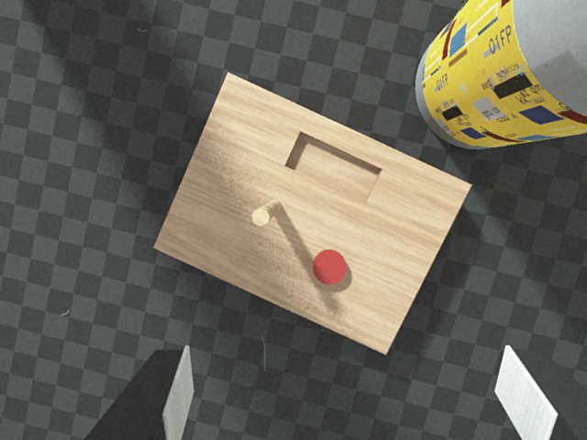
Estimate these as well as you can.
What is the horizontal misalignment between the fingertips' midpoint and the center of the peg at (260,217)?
roughly 1.6in

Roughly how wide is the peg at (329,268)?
roughly 0.6in

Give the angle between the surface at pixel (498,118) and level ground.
roughly 90 degrees

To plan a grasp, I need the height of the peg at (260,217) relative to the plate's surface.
roughly 2.1in

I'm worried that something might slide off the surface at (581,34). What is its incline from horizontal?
roughly 62 degrees

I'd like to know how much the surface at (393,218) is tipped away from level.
roughly 0 degrees

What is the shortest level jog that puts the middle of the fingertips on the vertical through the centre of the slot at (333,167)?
roughly 1.9in

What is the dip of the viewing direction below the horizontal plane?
roughly 84 degrees

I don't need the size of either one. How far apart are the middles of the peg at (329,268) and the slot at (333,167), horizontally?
roughly 1.7in

